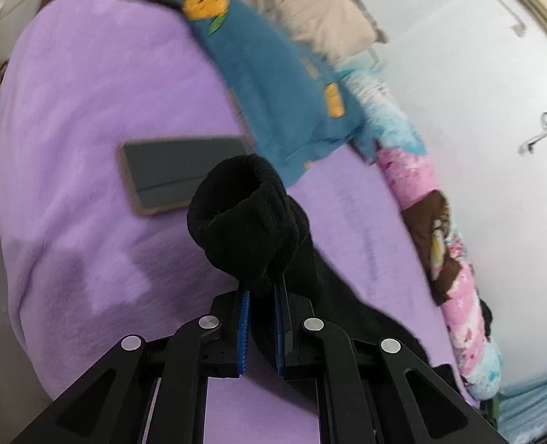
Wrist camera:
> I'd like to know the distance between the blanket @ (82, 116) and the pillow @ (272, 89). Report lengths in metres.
0.266 metres
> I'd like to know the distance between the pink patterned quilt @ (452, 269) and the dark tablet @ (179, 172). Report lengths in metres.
1.013 metres
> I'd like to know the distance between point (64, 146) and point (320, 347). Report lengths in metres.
0.226 metres
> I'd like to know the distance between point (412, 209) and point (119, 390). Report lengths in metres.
0.953 metres
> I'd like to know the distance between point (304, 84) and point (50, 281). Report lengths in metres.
0.445 metres
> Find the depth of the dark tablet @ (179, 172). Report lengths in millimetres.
217 millimetres
